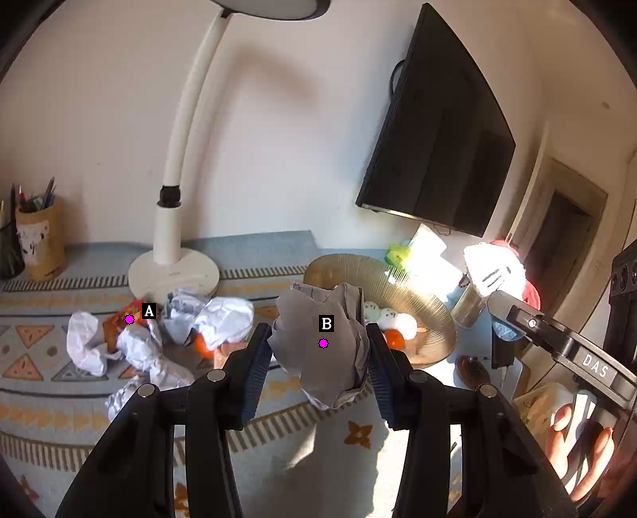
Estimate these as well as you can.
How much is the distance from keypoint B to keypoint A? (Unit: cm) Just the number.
24.9
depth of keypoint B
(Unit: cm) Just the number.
10.2
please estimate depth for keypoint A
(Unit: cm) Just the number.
21.9
